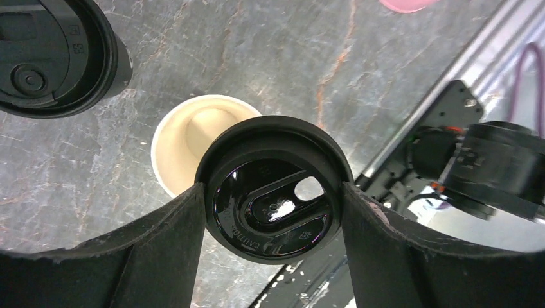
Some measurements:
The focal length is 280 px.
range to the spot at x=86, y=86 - 17.2 cm.
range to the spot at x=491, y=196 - 23.4 cm.
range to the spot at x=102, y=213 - 29.8 cm.
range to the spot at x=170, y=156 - 20.5 cm.
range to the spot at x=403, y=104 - 35.2 cm.
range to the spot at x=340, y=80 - 32.8 cm.
